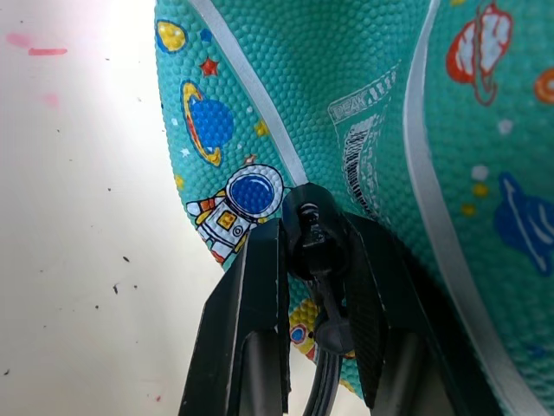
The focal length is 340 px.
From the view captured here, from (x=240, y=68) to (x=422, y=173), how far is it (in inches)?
2.26

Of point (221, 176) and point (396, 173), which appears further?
point (221, 176)

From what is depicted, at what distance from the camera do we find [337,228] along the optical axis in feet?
0.277

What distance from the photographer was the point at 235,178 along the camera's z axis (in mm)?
105

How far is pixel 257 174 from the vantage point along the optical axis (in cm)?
10.6

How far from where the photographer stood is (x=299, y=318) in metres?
0.104

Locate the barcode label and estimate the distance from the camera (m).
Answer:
[363, 147], 0.090 m

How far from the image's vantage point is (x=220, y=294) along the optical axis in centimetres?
6.9

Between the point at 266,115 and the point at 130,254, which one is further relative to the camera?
the point at 130,254

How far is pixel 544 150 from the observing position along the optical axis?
0.052 metres

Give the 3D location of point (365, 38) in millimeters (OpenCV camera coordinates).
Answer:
(25, -45, 91)

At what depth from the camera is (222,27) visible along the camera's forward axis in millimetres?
88

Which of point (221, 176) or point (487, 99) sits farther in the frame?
point (221, 176)

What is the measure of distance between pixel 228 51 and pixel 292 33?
1.8 centimetres

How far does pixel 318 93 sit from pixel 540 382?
85mm

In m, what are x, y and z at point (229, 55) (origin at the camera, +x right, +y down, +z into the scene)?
(-0.012, -0.040, 0.091)

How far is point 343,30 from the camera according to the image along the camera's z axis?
0.093 m

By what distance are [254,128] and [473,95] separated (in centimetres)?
6.0
